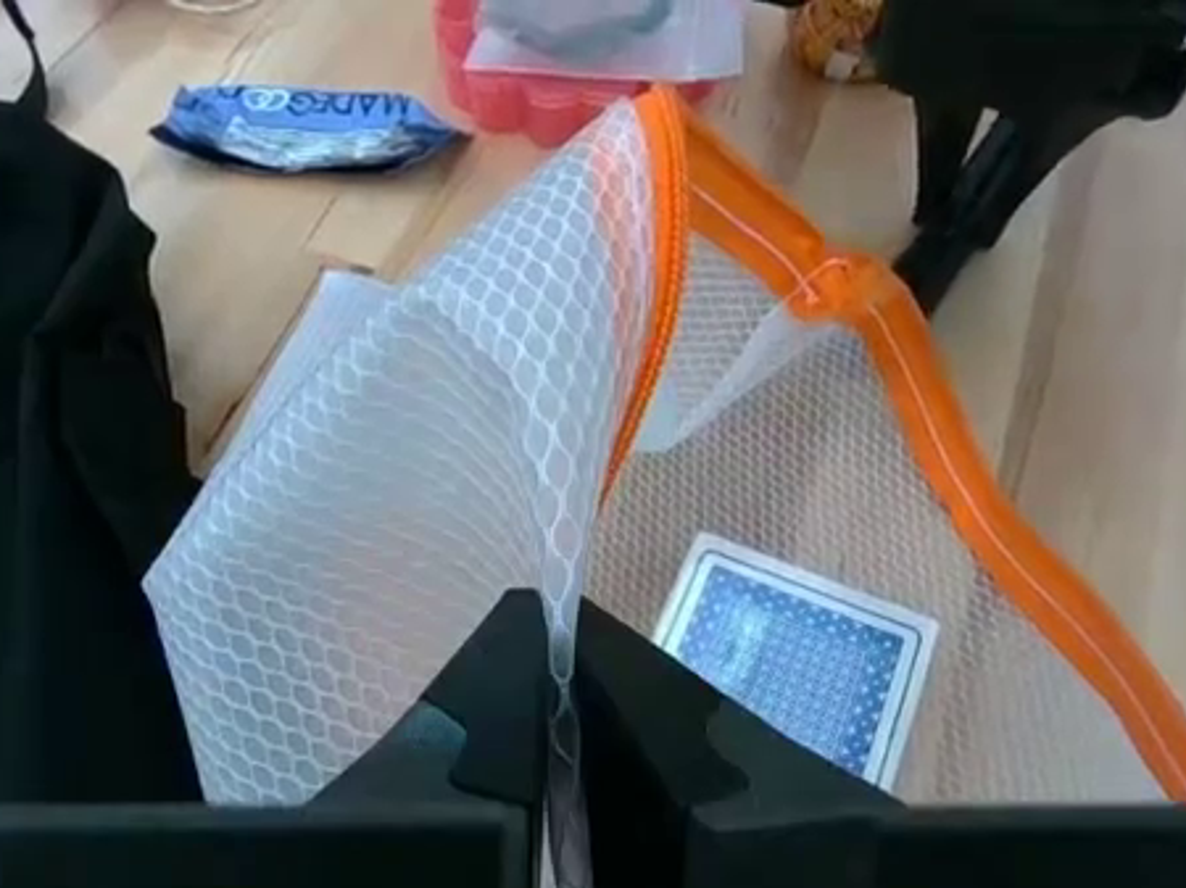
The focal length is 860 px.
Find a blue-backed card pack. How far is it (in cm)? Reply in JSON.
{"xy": [799, 654], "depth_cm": 23.7}
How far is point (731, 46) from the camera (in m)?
0.328
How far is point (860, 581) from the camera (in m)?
0.246
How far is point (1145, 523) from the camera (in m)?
0.246
